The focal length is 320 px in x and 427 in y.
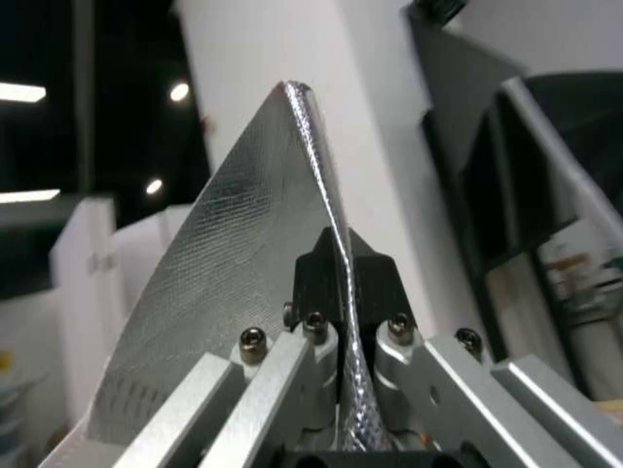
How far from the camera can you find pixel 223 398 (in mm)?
74

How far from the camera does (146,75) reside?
339.5cm

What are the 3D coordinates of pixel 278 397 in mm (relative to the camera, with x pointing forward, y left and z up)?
(67, 7, -26)

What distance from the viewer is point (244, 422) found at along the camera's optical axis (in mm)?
63

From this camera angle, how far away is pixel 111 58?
3.116m

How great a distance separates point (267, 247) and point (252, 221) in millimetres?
12

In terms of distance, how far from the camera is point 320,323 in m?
0.091

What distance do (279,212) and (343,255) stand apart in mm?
55

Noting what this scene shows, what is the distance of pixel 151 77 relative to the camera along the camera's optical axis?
11.291 feet

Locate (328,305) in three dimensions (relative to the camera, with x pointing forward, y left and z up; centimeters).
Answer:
(9.8, -0.5, -1.6)

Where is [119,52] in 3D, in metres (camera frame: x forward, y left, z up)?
(3.112, 1.941, 1.373)

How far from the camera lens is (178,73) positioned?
3.516 metres

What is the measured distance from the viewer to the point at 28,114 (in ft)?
10.511

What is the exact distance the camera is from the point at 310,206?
15.3 centimetres
